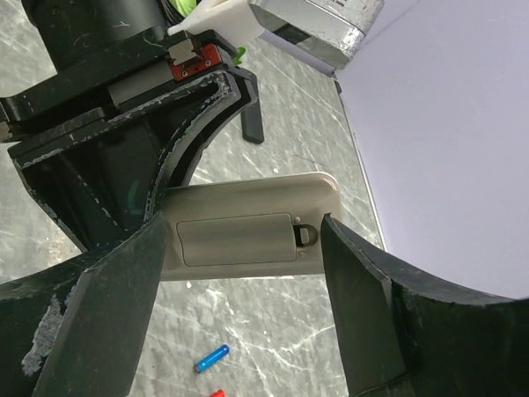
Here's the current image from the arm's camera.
left or right the blue battery: Left.
